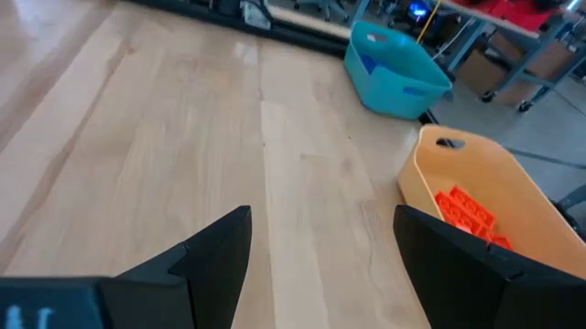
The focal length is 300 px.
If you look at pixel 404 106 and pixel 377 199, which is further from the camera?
pixel 404 106

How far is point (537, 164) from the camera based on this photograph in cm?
244.4

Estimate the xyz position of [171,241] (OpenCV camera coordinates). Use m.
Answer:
(-0.102, 0.064, 0.245)

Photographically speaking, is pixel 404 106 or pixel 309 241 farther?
pixel 404 106

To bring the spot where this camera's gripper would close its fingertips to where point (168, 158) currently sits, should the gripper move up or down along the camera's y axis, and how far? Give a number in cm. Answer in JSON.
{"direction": "up", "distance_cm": 2.6}

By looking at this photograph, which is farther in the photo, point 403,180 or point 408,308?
point 403,180

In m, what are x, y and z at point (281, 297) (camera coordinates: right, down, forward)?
(-0.011, 0.109, 0.243)

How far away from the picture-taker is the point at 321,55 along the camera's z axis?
1.915 ft

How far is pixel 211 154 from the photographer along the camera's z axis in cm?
32.2

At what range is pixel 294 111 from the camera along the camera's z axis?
427 mm

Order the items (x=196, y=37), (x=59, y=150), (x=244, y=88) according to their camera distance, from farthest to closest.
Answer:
(x=196, y=37) > (x=244, y=88) > (x=59, y=150)

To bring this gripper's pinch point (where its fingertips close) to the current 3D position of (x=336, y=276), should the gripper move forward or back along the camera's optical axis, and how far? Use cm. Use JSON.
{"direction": "forward", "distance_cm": 16.4}

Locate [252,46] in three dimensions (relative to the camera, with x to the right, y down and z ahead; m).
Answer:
(-0.075, -0.210, 0.518)

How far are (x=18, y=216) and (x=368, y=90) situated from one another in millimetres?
443

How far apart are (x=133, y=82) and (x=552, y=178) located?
3.06 meters

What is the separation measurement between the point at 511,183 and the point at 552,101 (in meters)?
4.62

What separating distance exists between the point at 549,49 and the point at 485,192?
3332 millimetres

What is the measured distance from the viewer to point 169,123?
0.33 m

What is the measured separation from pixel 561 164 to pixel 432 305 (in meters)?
3.44

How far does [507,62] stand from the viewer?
9.432ft

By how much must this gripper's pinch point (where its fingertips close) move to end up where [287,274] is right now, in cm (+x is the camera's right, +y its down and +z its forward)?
(-1.6, 7.7, 15.0)

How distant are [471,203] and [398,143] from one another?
0.449 feet

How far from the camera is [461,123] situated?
96.30 inches

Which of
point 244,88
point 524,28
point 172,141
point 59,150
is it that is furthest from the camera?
point 524,28

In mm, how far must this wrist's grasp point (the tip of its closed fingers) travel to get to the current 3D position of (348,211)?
230

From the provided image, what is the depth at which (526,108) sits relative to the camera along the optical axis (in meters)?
3.20

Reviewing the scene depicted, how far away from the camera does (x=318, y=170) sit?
36.1 cm
